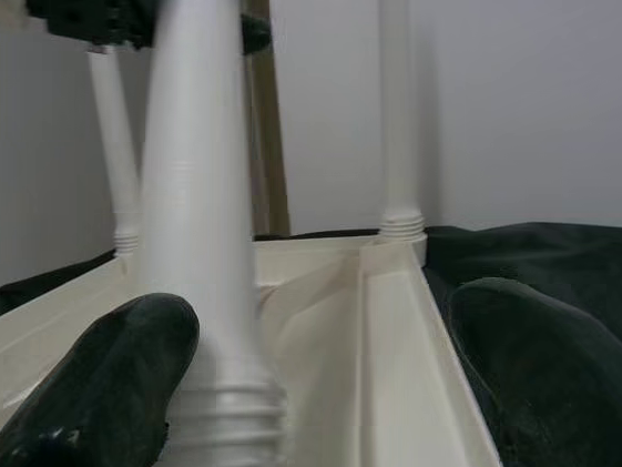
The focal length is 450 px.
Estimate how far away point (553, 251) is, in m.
0.45
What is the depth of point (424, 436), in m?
0.19
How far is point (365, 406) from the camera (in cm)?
22.4
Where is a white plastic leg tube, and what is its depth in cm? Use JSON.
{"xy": [115, 132], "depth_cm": 51.8}
